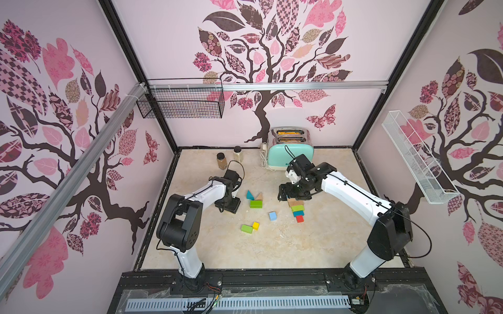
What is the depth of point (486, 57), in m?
0.56
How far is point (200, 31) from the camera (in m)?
0.78
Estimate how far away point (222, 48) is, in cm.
83.2
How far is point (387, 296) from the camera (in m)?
0.72
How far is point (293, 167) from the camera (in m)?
0.70
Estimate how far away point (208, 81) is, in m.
0.95
